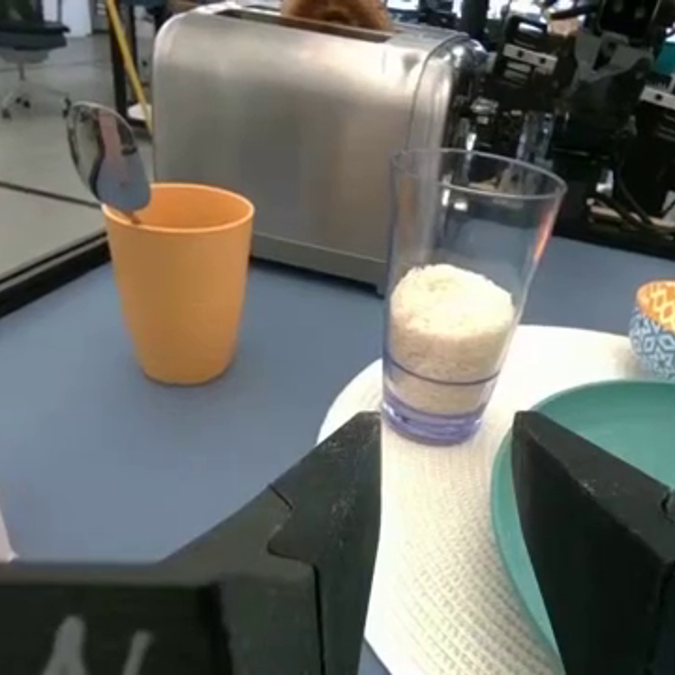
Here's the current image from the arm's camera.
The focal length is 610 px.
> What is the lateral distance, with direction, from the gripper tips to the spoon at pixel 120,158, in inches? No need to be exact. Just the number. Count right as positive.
-5
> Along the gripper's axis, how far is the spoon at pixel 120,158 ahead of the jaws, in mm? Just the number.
196
